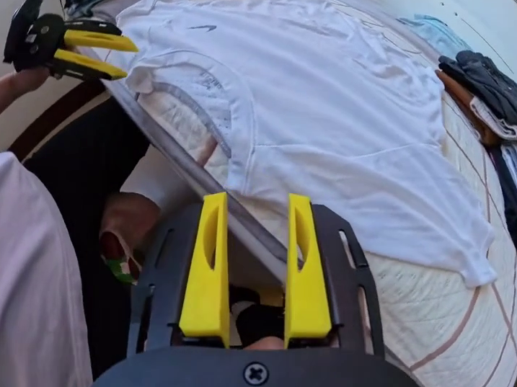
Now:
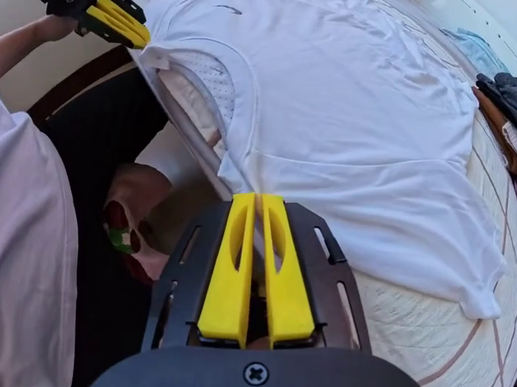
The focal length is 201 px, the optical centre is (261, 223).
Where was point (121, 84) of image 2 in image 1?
[98, 116]
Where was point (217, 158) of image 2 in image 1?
[208, 175]
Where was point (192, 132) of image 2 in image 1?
[179, 153]
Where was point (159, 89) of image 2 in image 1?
[141, 116]
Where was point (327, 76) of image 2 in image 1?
[302, 83]
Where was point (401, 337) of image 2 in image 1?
[409, 314]
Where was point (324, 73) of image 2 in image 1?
[298, 80]
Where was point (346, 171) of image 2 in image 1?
[334, 167]
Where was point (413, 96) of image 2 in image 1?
[382, 89]
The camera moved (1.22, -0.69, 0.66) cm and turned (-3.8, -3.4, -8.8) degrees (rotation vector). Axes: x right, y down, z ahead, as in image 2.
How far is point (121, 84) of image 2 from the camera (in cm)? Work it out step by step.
Same point in image 1: (98, 116)
Lens distortion: too large to triangulate
Estimated depth: about 28.6 cm
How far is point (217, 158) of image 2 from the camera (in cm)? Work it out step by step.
Same point in image 1: (208, 175)
Lens distortion: small
Corrected for the turn = (208, 175) rotated by (3.8, 3.4, 8.8) degrees = (229, 155)
Parallax in x = 229 - 217 = 12 px
Pixels from centre = 229 - 261 = -32 px
Depth = (focal length * move right - pixels from centre * move ahead) / parallax = (201 * 1.22 - (-32) * 0.66) / 12 = (245.22 - (-21.12)) / 12 = 266.34 / 12 = 22.2 cm
